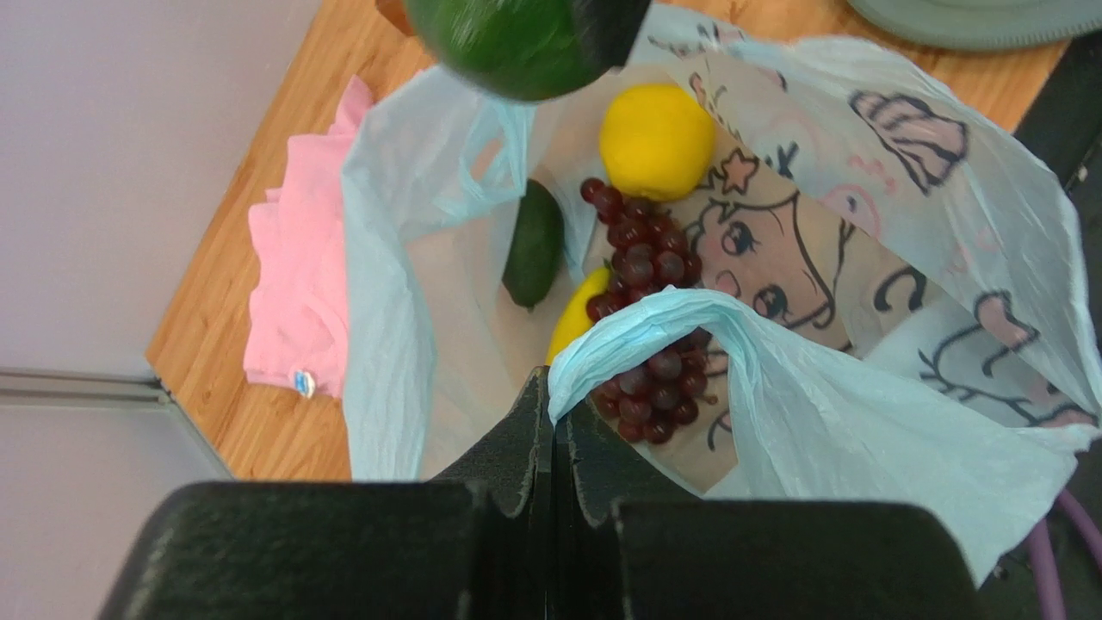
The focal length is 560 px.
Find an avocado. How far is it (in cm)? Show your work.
Pixel: (534, 259)
Edges: (523, 306), (549, 192)
Size in pixels = √((549 − 523)² + (306 − 192)²) = 117 px
Physical size ≈ 9.1 cm
Depth = focal length × physical size / size in pixels = 560 × 9.1 / 117 = 43.6 cm
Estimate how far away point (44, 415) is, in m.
0.60
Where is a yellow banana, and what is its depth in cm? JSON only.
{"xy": [595, 282], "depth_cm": 40.6}
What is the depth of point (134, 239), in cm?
64.0
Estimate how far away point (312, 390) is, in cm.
52.1
